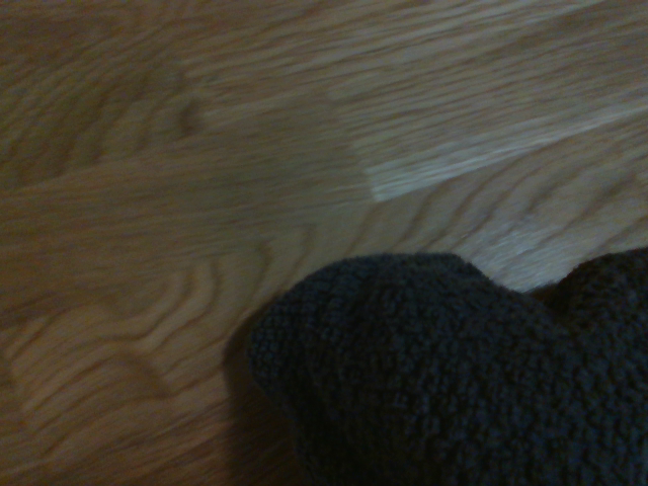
(1) How far away does the point at [452, 123] sit from the point where this was shot?
Solution: 0.251 meters.
(2) If you stretched a string from the point at [618, 205] straight to the point at [531, 201], how long would it be?
Solution: 0.034 meters.
(3) Say the depth of the point at [531, 201].
Solution: 0.244 meters.
(4) For this image, is the point at [327, 185] less than 0.1 meters away from the camera? Reply YES or NO.
Solution: NO.
(5) I want to know how far the point at [618, 205] is from the camera.
Solution: 0.245 meters.
(6) how far is the point at [408, 87] from the point at [86, 349] in real life
Solution: 0.162 meters.
